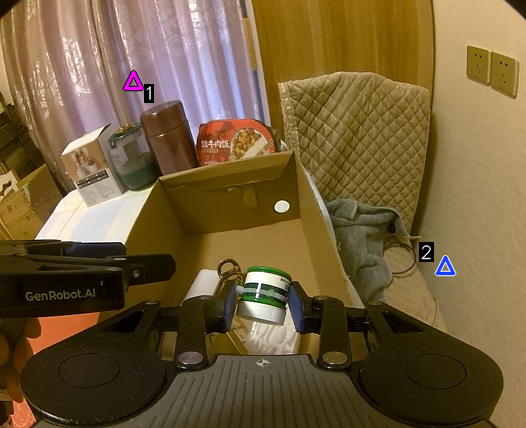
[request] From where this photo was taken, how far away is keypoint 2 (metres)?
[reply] 0.62 m from the camera.
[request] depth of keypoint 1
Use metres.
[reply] Close to 1.11 m.
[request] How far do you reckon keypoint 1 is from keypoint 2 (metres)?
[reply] The distance is about 1.73 m.
